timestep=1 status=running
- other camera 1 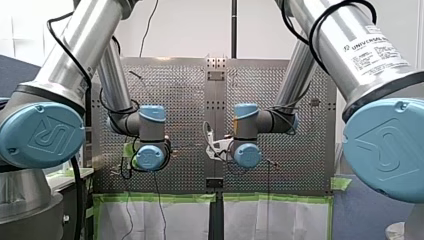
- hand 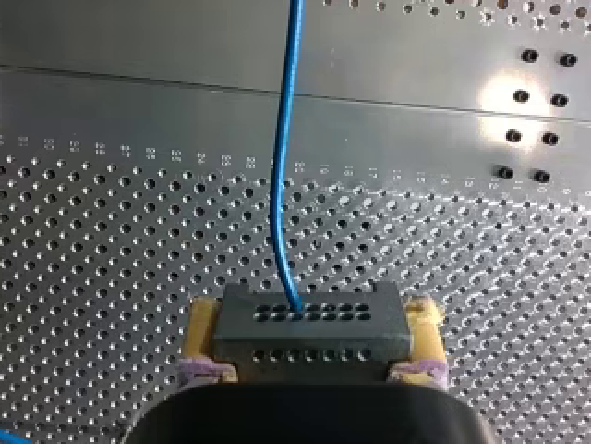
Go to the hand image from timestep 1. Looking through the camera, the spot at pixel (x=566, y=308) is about 49 centimetres away.
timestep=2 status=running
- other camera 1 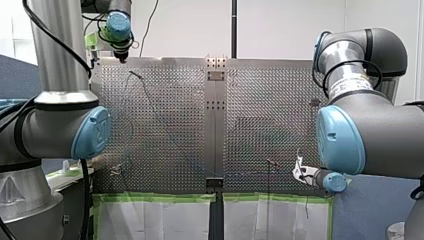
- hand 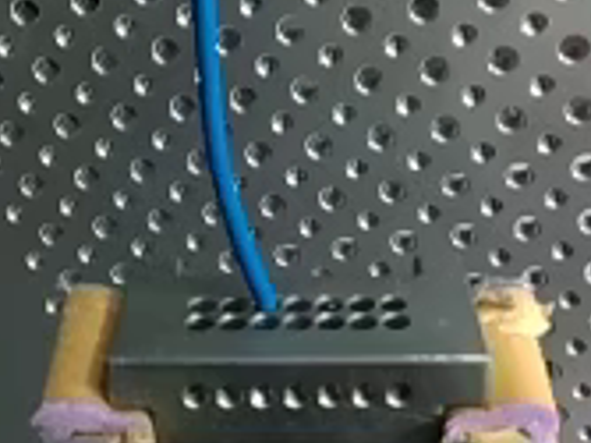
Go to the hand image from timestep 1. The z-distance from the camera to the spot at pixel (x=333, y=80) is 44 centimetres.
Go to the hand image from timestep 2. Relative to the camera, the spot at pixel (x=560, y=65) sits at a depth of 31 centimetres.
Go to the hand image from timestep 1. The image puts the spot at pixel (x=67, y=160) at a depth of 46 centimetres.
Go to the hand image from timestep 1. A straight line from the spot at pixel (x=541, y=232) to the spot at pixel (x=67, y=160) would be 40 centimetres long.
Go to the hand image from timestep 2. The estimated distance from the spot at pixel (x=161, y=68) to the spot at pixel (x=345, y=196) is 7 centimetres.
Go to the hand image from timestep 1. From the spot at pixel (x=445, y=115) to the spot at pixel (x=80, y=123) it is 29 centimetres.
